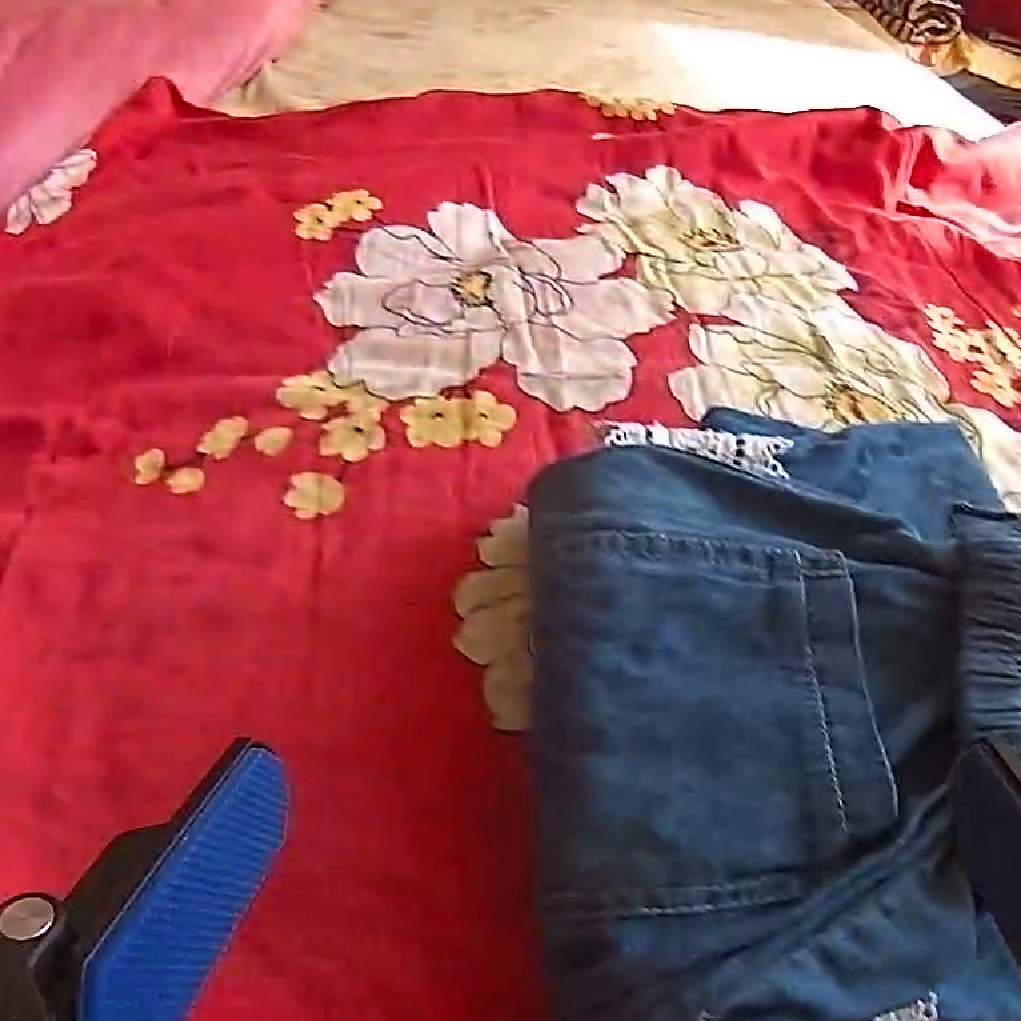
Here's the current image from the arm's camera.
Of the red floral blanket near [187, 460] and the back pocket near [705, 743], the camera is farther from the red floral blanket.
The breadth of the back pocket near [705, 743] is about 0.087 metres.
